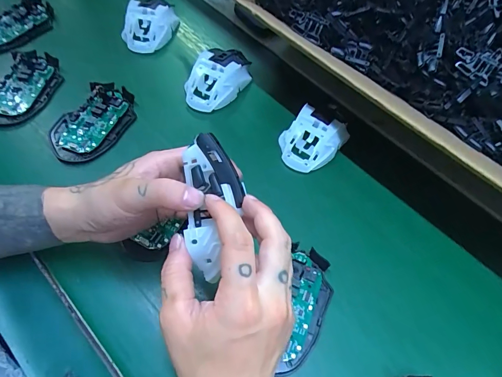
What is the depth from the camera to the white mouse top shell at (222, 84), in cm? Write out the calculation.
Opposite edges: (186, 80), (252, 80)
Physical size parallel to the image plane: about 8.8 cm
Apparent size = 252 - 186 = 66 px
Focal length: about 350 px
Depth = focal length * physical size / apparent size = 350 * 8.8 / 66 = 46.7 cm
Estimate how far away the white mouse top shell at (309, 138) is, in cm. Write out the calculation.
Opposite edges: (335, 119), (293, 170)
Physical size parallel to the image plane: about 8.0 cm
Apparent size = sqrt((335 - 293)^2 + (170 - 119)^2) = 66 px
Depth = focal length * physical size / apparent size = 350 * 8.0 / 66 = 42.4 cm
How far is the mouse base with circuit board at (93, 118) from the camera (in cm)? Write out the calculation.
Opposite edges: (125, 87), (61, 161)
Physical size parallel to the image plane: about 11.6 cm
Apparent size = sqrt((125 - 61)^2 + (161 - 87)^2) = 98 px
Depth = focal length * physical size / apparent size = 350 * 11.6 / 98 = 41.4 cm
